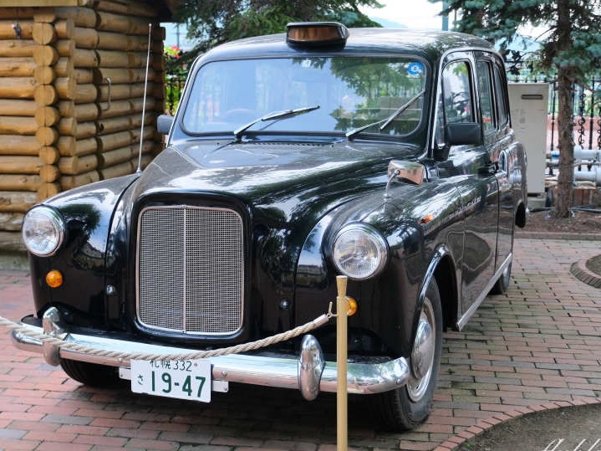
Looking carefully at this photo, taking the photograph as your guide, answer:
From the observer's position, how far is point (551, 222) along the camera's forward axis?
10766 millimetres

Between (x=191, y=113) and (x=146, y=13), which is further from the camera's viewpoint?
(x=146, y=13)

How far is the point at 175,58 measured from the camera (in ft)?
40.0

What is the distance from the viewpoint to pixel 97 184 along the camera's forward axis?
4.89 meters

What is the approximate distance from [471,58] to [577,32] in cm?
510

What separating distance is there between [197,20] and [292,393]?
24.9ft

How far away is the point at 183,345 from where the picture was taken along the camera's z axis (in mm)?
4137

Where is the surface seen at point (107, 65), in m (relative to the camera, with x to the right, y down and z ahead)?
(-2.13, -1.76, 9.24)

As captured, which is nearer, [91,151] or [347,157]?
[347,157]

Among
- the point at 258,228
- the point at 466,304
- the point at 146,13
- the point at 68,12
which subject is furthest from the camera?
the point at 146,13

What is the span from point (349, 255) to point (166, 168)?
1305 millimetres

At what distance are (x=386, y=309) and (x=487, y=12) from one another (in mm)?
7772

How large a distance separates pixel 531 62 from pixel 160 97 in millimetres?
4855

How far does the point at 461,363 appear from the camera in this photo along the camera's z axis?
5.69 metres

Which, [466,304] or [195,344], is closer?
[195,344]

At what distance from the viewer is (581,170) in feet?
41.8

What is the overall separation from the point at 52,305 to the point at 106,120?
17.4 ft

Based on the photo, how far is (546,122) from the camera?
11.4 m

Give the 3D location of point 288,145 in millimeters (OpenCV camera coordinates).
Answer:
(-69, -470, 4979)

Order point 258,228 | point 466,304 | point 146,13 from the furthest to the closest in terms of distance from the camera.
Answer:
1. point 146,13
2. point 466,304
3. point 258,228

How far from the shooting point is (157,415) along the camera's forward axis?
4702 mm

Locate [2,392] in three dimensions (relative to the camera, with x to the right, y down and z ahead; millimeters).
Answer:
(-1780, 996, 5022)

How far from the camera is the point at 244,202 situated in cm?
403
